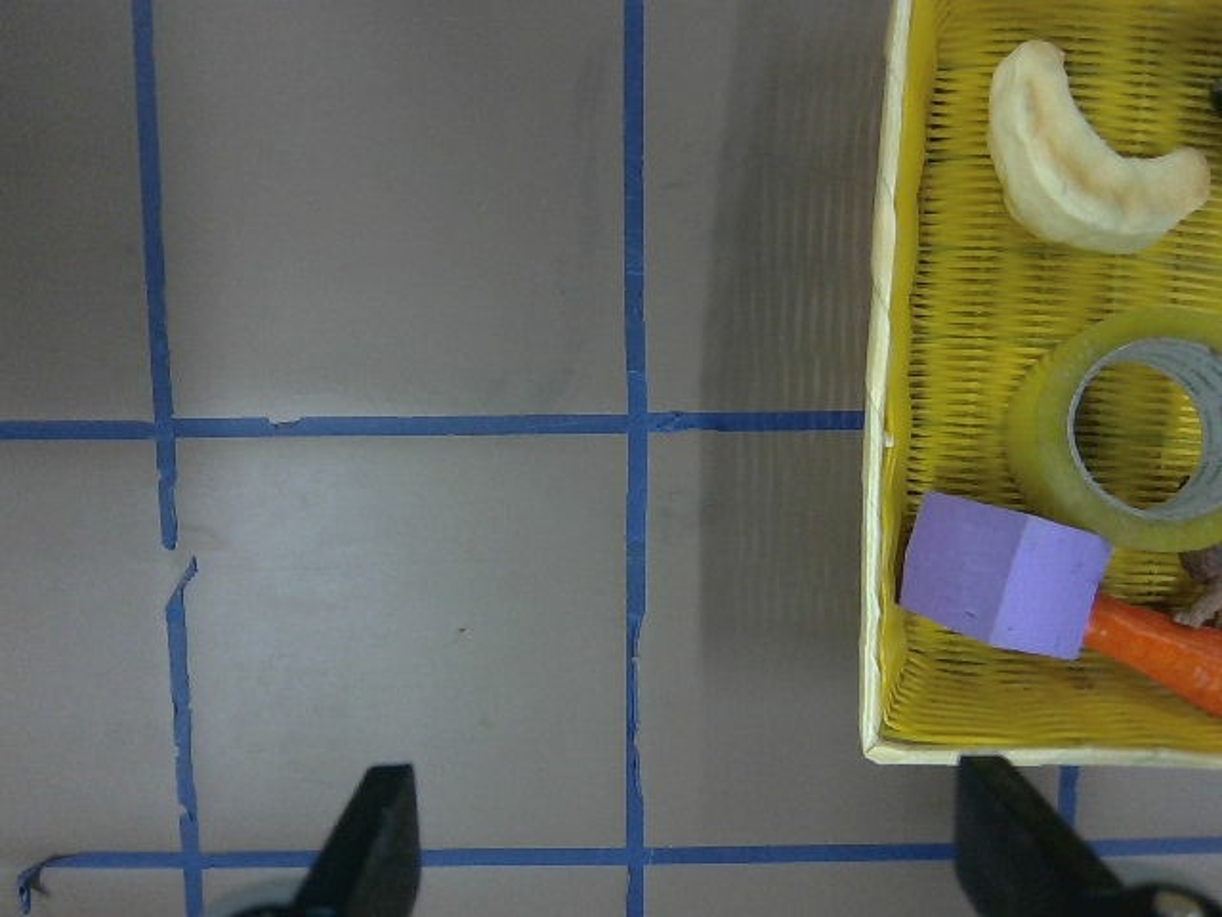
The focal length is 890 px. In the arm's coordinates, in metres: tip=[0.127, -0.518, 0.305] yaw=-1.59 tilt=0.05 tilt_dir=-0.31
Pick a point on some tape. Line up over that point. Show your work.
Tape: pixel (1177, 342)
Spot straight below the gripper: (634, 541)
Error right in the image ≈ 0.246 m
Error up in the image ≈ 0.093 m
Image right, in the arm's axes = (cos(yaw), sin(yaw)) = (cos(-1.59), sin(-1.59)) = (-0.019, -1.000)
Image up, in the arm's axes = (-sin(yaw), cos(yaw)) = (1.000, -0.019)
Move = error right · image right + error up · image up = 0.246 · (-0.019, -1.000) + 0.093 · (1.000, -0.019) = (0.088, -0.248) m
New position = tip + move = (0.127, -0.518) + (0.088, -0.248) = (0.215, -0.766) m
Length of the move = √(0.088² + (-0.248)²) = 0.263 m
Already lined up (within 0.02 m)? 0.263 ≥ 0.02, so no
